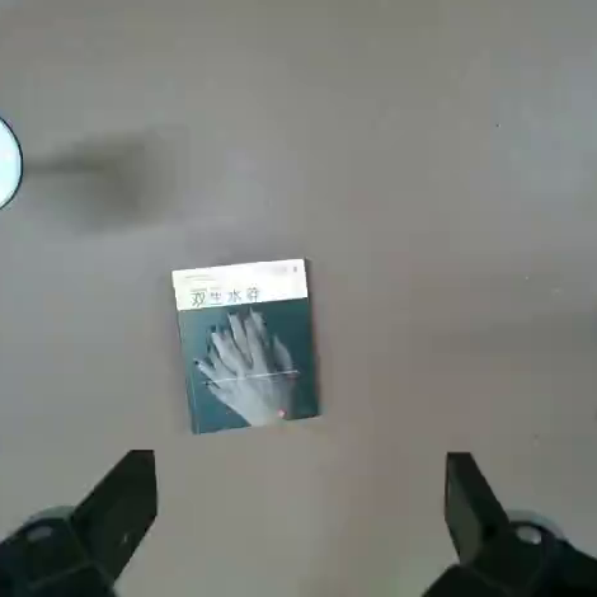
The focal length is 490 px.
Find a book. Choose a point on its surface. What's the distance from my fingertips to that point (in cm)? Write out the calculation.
Where the fingertips would meet: pixel (304, 459), depth ≈ 15.6 cm
Book: pixel (244, 314), depth ≈ 62.1 cm
Forward = object depth − fingertip depth = 62.1 − 15.6 = 46.5 cm
Right of the fingertips ≈ -9.9 cm
Down from the fingertips ≈ -3.2 cm
Straight-line distance = √(forward² + right² + down²) = √(46.5² + (-9.9)² + (-3.2)²) = 47.6 cm
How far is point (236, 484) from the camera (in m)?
0.676
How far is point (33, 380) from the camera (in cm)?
66.5
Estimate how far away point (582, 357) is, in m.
0.637
